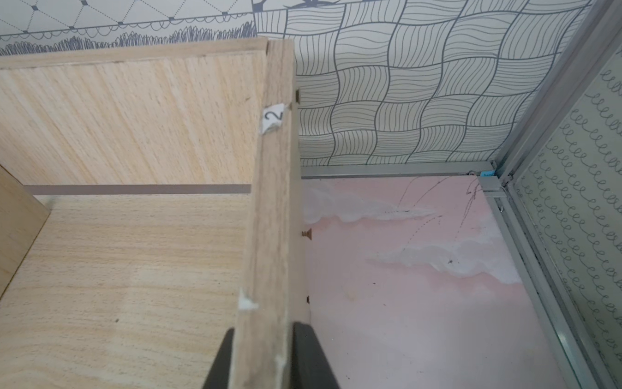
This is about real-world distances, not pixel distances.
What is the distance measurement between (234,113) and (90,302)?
0.152 meters

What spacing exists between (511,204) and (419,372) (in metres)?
0.320

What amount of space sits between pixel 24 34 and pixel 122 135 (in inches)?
14.35

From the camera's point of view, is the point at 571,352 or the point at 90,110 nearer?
the point at 90,110

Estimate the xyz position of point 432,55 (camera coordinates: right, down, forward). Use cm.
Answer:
(15.5, -17.2, 42.2)

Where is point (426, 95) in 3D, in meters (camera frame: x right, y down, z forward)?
(0.163, -0.136, 0.470)

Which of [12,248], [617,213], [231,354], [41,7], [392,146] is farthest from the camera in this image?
[392,146]

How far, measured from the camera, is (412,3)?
1.206 feet

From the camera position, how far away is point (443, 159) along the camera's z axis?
22.97 inches

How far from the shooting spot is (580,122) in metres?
0.461

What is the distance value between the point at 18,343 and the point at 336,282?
348 millimetres

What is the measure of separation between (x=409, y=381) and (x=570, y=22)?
0.440m

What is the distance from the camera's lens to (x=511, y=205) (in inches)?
22.55

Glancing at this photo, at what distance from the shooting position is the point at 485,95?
48.0 cm

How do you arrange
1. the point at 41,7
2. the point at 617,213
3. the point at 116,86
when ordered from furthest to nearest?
the point at 617,213 → the point at 41,7 → the point at 116,86

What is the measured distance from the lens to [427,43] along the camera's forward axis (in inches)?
16.06

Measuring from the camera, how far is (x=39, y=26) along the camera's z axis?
34.8 cm

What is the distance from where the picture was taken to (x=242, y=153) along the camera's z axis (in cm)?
19.4

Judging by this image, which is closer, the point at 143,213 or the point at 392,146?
the point at 143,213

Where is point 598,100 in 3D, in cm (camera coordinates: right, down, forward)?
(34.7, -11.1, 43.1)

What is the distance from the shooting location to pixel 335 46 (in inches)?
15.76

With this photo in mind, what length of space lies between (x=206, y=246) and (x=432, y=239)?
37.2 cm

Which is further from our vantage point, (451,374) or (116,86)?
(451,374)
